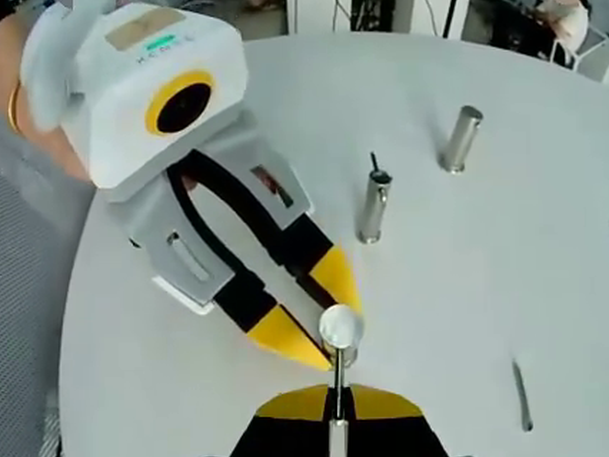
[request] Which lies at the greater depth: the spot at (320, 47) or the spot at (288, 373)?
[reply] The spot at (320, 47).
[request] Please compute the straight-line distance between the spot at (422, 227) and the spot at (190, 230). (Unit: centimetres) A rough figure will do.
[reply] Around 17 centimetres.
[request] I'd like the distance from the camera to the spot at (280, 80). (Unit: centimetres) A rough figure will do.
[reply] Around 35 centimetres.
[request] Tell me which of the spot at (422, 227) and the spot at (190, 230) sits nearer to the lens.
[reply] The spot at (190, 230).
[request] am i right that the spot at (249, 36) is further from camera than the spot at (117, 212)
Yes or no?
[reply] Yes.
